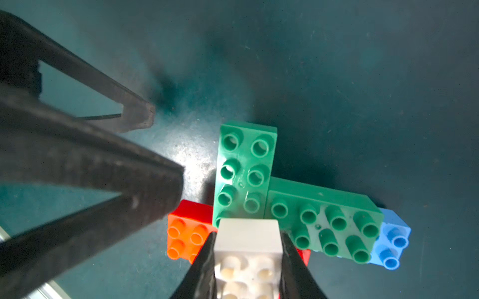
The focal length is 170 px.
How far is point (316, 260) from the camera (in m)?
0.149
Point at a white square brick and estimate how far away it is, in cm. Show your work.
Position in the image: (248, 246)
Edges: (214, 258), (281, 258)
Size in pixels = 281 - 214 = 67 px
Real size ≈ 2.9 cm
Distance from the camera = focal length × real size / size in pixels = 170 × 2.9 / 67 = 7.4 cm
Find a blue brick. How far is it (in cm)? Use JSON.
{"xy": [391, 243], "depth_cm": 10.8}
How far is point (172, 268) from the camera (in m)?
0.172
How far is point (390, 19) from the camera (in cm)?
11.6
